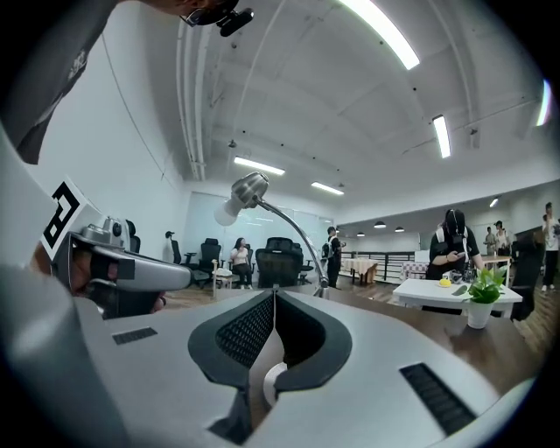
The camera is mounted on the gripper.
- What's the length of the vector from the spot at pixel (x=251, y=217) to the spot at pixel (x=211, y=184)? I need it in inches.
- Approximately 57.7 inches.
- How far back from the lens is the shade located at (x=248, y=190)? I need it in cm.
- Somewhere near 21.9 centimetres.
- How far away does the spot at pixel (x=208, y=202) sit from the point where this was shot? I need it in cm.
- Somewhere near 328.0 centimetres.
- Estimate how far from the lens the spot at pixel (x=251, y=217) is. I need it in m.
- Roughly 3.710 metres.
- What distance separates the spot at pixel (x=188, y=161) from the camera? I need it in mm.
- Estimated at 2976 millimetres.
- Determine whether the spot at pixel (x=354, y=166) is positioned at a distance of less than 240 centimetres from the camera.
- no
